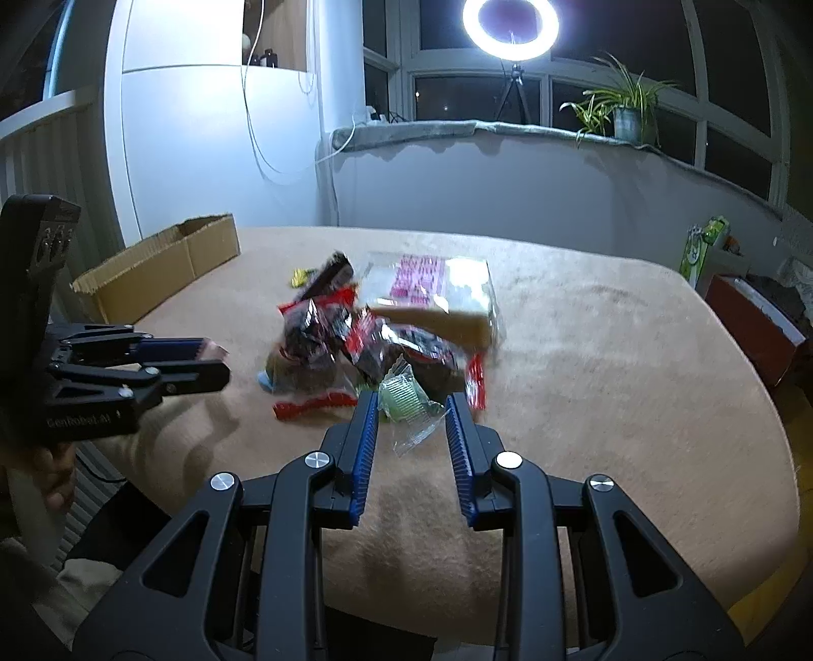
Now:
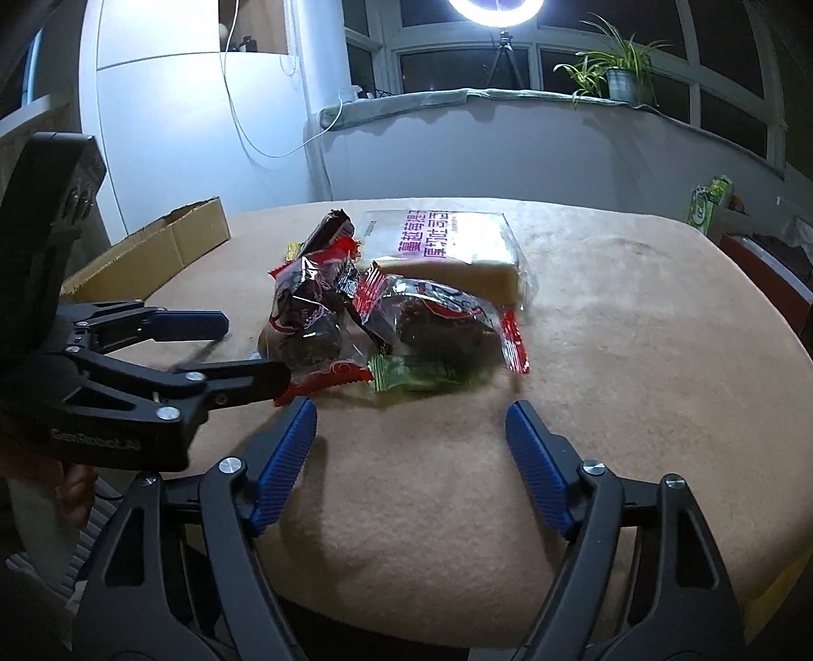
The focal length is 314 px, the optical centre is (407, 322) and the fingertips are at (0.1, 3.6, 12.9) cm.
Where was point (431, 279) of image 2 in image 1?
[413, 324]
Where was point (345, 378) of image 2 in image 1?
[337, 403]
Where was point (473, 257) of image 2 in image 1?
[451, 307]
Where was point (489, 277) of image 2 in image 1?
[464, 324]
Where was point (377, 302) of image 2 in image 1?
[366, 344]
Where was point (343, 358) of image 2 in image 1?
[336, 387]
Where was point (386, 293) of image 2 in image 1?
[373, 337]
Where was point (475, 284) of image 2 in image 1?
[451, 330]
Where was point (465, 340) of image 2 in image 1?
[435, 379]
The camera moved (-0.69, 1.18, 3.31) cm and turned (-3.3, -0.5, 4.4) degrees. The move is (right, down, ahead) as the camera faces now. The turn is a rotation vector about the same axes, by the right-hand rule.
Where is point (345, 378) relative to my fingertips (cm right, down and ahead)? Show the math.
In image 1: (337, 403)
Lens distortion: small
Without the rotation = (337, 403) rotated by (3.3, 0.5, -4.4) degrees = (346, 389)
Disparity in y = 389 - 378 = 11 px
Pixels from centre = 389 - 322 = 67 px
Depth = (focal length × move down - pixels from centre × move ahead) / disparity = (314 × 1.18 - 67 × 3.31) / 11 = (370.52 - 221.77) / 11 = 148.75 / 11 = 13.5 cm
Right of the camera = (x - centre x) × depth / focal length = (345 - 407) × 13.5 / 314 = -2.7 cm
Down from the camera = (y - centre y) × depth / focal length = (378 - 322) × 13.5 / 314 = 2.4 cm
From the fingertips = (right, down, depth) - fingertips = (-2.7, 2.4, 13.5) - (0.1, 3.6, 12.9) = (-2.8, -1.2, 0.6) cm
Would closing now pinch that exact spot? maybe
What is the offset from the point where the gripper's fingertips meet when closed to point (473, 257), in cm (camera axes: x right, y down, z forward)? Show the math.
In image 1: (451, 307)
Lens distortion: too large to triangulate
Depth ≈ 17.4 cm
Right of the camera = (x - centre x) × depth / focal length = (473 - 407) × 17.4 / 314 = 3.7 cm
Down from the camera = (y - centre y) × depth / focal length = (257 - 322) × 17.4 / 314 = -3.6 cm
From the fingertips = (right, down, depth) - fingertips = (3.7, -3.6, 17.4) - (0.1, 3.6, 12.9) = (3.6, -7.2, 4.5) cm
Would closing now pinch that exact spot? no
